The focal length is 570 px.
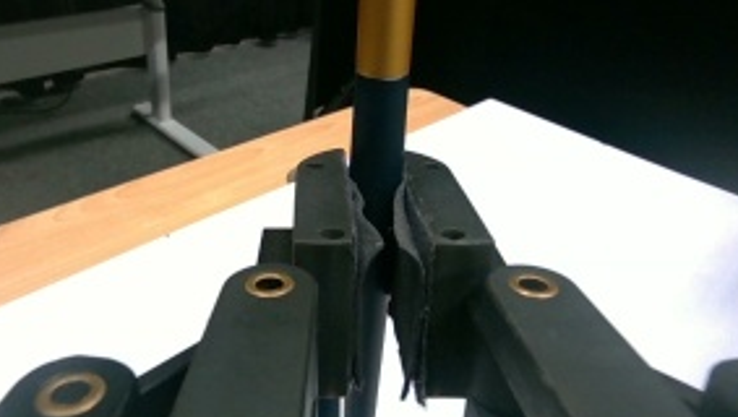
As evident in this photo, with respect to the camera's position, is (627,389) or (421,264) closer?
(627,389)

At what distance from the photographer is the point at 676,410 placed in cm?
5.7

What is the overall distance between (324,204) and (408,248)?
1.5 centimetres

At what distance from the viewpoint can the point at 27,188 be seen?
4.772 feet

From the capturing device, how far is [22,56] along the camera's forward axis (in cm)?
142.8

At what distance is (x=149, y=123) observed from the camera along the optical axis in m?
1.83

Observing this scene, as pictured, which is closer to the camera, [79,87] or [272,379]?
[272,379]

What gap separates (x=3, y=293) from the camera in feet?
1.03

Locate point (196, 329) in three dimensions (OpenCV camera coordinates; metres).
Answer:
(-0.091, 0.064, 0.293)

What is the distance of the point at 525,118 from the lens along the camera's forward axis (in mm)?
589

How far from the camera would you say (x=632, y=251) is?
16.31 inches

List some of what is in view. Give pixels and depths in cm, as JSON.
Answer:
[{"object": "brush", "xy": [376, 147], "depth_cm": 10.3}]

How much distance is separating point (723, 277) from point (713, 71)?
646 millimetres

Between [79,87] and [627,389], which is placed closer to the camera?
[627,389]

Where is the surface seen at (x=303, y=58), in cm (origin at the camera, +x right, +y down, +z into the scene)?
(-29.9, -67.6, 256.3)

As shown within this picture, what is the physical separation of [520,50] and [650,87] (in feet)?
0.89

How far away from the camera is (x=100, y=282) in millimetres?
311

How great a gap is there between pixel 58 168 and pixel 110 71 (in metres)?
0.74
